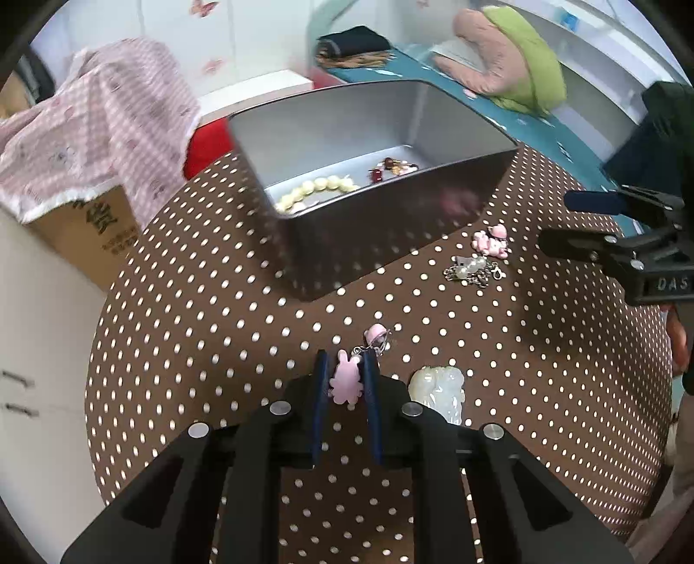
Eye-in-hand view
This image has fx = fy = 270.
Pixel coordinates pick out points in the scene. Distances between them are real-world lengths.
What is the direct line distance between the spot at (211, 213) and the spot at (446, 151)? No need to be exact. Looks like 18cm.
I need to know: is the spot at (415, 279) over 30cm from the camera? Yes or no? No
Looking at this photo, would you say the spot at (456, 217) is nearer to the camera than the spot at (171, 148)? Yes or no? Yes
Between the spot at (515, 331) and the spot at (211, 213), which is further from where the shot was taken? It would be the spot at (211, 213).
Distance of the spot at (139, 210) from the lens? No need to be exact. 49cm from the camera.
